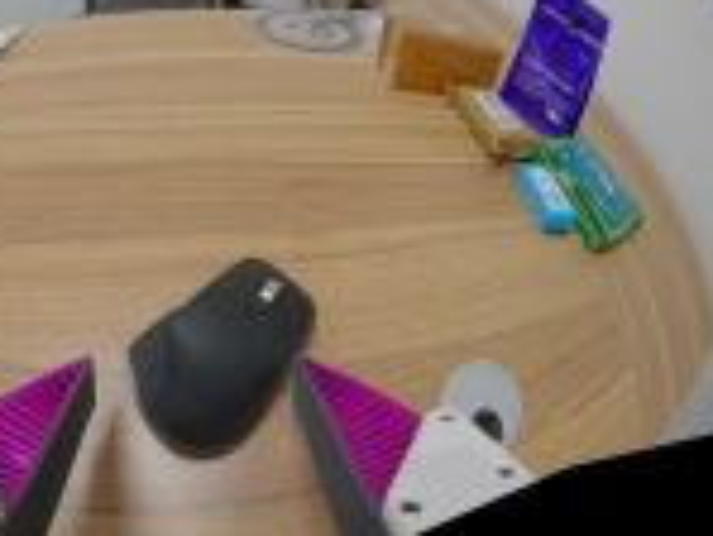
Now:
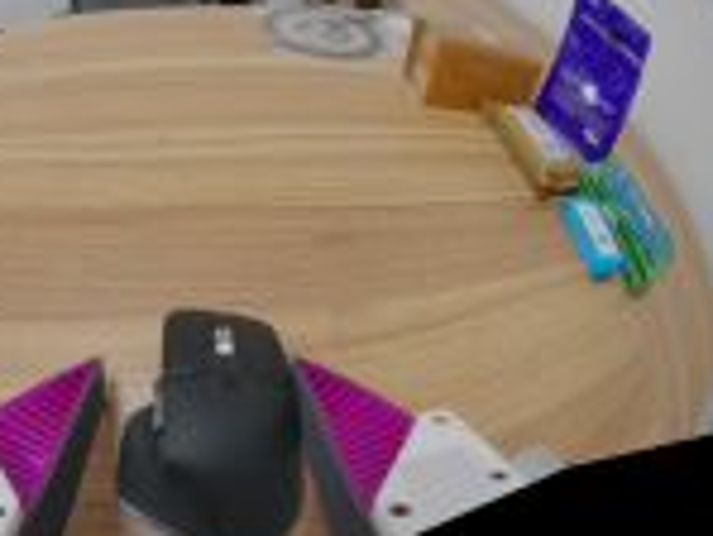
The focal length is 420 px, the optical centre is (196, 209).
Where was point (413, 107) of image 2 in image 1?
[383, 91]
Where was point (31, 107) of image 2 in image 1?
[57, 90]
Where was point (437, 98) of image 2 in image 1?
[404, 83]
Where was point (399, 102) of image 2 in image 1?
[370, 87]
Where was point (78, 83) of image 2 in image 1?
[97, 72]
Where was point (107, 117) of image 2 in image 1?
[122, 97]
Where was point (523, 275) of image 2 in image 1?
[472, 221]
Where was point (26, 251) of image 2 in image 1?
[57, 193]
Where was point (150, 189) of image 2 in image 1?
[156, 149]
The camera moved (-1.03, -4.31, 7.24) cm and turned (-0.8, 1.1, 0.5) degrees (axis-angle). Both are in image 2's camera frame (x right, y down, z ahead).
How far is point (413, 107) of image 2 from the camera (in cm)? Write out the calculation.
Match in image 1: (383, 91)
Lens distortion: too large to triangulate
Estimated depth ~ 36.8 cm
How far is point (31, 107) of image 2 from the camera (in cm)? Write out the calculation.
Match in image 1: (57, 90)
Lens distortion: too large to triangulate
Estimated depth ~ 37.1 cm
